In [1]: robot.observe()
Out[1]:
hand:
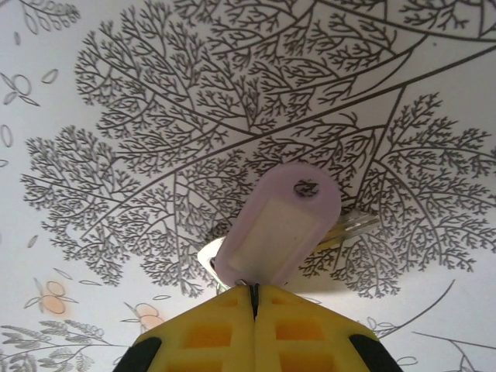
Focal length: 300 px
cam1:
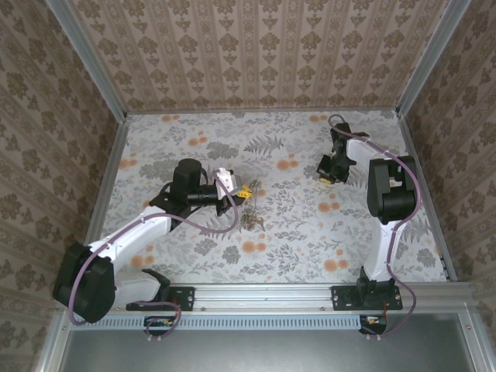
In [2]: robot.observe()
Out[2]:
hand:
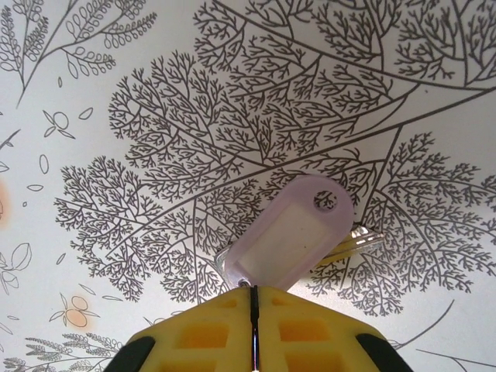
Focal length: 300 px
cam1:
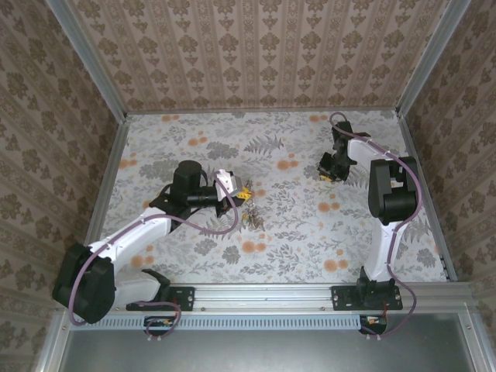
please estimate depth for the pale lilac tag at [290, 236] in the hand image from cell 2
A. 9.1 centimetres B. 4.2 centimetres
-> A
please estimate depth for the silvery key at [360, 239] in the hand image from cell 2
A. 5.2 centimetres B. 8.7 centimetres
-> B
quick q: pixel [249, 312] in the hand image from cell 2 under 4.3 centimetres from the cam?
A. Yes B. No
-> B
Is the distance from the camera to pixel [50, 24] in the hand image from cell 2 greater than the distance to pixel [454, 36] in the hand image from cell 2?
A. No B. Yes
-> B
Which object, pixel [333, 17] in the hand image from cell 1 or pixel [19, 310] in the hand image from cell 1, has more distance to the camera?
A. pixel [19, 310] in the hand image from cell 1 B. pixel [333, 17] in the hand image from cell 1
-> A
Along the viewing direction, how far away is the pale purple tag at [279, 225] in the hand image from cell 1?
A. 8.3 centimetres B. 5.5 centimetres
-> A
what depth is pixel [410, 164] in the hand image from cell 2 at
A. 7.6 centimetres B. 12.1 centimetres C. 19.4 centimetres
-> A
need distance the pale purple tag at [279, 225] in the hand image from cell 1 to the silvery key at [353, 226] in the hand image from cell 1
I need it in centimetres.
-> 2.0 centimetres
